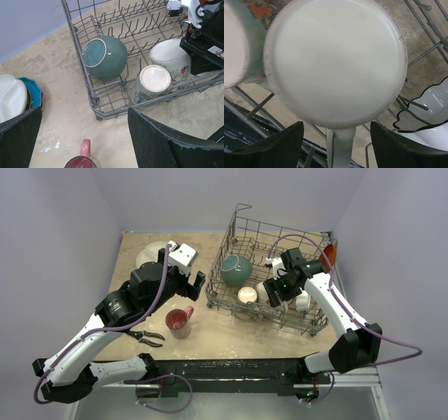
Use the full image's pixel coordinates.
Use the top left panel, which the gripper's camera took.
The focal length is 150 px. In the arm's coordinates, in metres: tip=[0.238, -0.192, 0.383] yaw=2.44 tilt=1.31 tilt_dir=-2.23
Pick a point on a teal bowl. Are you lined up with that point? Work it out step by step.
Teal bowl: pixel (105, 58)
Spot straight below the gripper: (104, 145)
Gap right in the image ≈ 0.019 m
Gap up in the image ≈ 0.220 m
Image right, in the arm's axes = (cos(yaw), sin(yaw)) = (cos(2.44), sin(2.44)) = (-0.764, 0.645)
Image up, in the arm's axes = (-sin(yaw), cos(yaw)) = (-0.645, -0.764)
Move = gap right * image right + gap up * image up = 0.019 * (-0.764, 0.645) + 0.220 * (-0.645, -0.764) = (-0.156, -0.156) m
Goal = tip + move = (0.238, -0.192) + (-0.156, -0.156) = (0.082, -0.348) m
Length of the move = sqrt((-0.156)^2 + (-0.156)^2) = 0.221 m
Lined up (within 0.02 m)? 0.221 >= 0.02, so no
